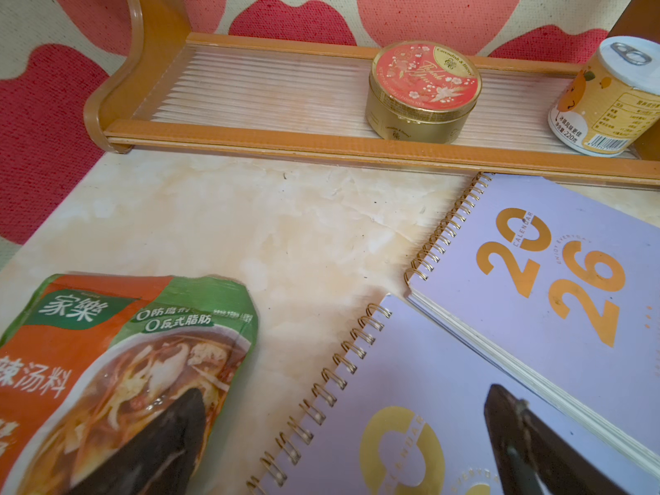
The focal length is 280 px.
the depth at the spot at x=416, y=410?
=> 13.8 centimetres.
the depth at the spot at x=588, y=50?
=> 32.5 centimetres.
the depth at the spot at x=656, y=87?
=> 19.9 centimetres.
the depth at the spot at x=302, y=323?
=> 16.2 centimetres.
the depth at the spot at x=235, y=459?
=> 12.8 centimetres.
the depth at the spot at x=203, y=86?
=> 28.7 centimetres.
